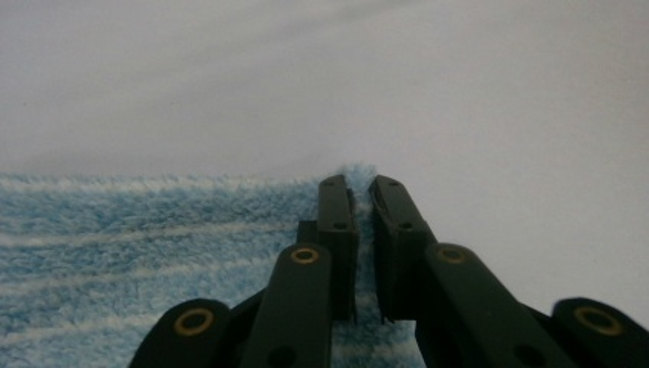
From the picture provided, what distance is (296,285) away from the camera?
0.061 metres

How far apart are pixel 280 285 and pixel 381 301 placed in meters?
0.033

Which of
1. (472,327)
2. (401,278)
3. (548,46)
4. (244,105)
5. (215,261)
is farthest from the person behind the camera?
(548,46)

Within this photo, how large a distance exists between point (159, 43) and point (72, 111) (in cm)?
5.1

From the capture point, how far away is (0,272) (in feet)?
0.287

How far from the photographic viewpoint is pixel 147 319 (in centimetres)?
9.0

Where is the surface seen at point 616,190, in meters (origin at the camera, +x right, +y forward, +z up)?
(0.137, 0.155, -0.003)

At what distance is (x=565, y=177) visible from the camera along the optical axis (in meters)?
0.156

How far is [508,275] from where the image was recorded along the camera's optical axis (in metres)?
0.134

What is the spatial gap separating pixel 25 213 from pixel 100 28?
0.114 metres

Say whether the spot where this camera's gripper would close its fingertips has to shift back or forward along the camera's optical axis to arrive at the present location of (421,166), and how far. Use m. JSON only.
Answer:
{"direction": "forward", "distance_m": 0.037}

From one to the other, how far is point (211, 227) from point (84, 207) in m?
0.036

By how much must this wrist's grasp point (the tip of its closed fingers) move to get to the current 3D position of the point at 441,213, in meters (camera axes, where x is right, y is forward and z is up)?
(0.040, 0.029, -0.005)

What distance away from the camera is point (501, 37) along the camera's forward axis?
0.188 meters

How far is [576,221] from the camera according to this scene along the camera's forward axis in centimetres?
14.7

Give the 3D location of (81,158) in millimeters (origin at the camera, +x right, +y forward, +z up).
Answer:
(-100, 136, 11)

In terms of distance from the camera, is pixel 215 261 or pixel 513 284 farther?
pixel 513 284

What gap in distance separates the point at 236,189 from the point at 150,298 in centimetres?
3.9

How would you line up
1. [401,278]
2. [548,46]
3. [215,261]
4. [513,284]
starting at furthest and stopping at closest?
[548,46], [513,284], [215,261], [401,278]

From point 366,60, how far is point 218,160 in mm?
91

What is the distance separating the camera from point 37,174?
0.131 m

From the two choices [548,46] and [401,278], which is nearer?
[401,278]

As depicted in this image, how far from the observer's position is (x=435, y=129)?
0.159 metres

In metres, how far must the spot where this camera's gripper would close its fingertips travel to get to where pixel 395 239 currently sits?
0.040

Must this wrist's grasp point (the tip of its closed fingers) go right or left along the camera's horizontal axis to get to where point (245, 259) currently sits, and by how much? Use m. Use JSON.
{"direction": "left", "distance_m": 0.033}

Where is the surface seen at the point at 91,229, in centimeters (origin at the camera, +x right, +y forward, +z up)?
(-6.6, 9.3, -1.3)
